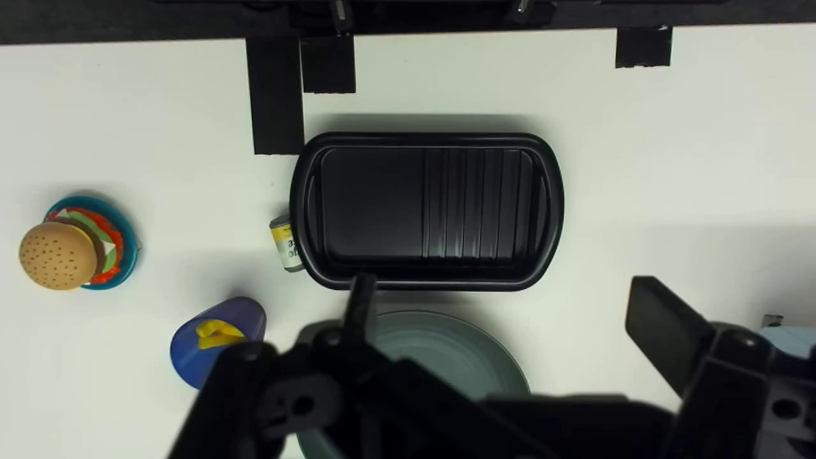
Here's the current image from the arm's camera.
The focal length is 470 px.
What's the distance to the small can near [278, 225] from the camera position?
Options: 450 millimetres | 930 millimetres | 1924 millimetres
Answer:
450 millimetres
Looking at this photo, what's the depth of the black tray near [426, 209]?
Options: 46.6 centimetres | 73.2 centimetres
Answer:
46.6 centimetres
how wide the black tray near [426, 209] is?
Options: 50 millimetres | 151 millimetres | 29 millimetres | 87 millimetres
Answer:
151 millimetres
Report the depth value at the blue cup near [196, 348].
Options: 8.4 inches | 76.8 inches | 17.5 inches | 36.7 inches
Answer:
17.5 inches
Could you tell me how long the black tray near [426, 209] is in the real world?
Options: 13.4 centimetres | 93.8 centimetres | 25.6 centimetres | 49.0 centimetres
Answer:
25.6 centimetres
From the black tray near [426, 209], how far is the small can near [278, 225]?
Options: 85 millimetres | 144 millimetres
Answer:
144 millimetres
